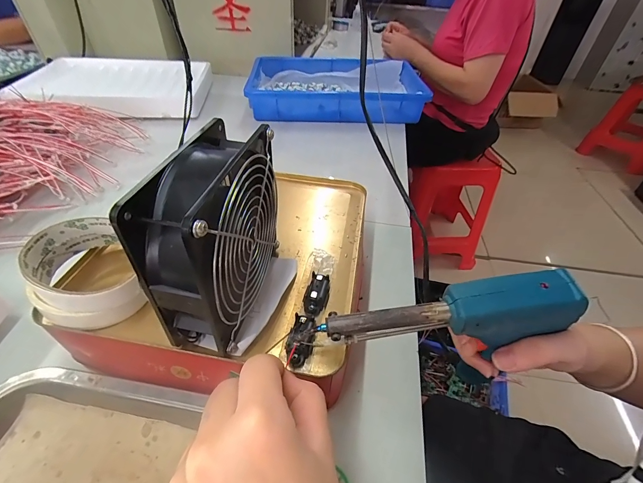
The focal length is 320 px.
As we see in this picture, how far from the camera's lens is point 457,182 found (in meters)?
1.170

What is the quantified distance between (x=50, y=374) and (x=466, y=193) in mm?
1576

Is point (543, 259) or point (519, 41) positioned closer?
point (519, 41)

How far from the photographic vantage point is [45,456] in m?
0.224

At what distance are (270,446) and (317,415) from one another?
1.96 inches

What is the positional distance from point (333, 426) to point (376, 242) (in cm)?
24.7

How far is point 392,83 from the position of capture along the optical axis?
0.794m

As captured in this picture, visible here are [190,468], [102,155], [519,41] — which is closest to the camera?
[190,468]

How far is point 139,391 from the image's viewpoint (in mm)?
241

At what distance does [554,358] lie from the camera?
21.6cm

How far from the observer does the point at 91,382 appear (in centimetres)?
24.5

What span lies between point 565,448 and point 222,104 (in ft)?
2.673

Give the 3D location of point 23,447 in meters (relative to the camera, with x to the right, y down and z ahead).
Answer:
(-0.213, 0.147, 0.227)

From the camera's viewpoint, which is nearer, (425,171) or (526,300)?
(526,300)

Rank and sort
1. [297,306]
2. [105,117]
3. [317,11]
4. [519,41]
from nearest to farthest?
[297,306] < [105,117] < [519,41] < [317,11]

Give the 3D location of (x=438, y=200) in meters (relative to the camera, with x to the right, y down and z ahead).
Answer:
(0.572, -0.200, 1.559)

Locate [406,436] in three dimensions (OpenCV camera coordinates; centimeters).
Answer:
(6.6, 15.1, 24.7)

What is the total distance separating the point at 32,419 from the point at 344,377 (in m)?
0.241

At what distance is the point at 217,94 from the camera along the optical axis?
734 millimetres

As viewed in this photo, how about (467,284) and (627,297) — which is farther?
(627,297)

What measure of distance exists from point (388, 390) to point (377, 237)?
0.703ft

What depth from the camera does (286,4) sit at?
2.260ft

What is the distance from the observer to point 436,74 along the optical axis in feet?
3.010
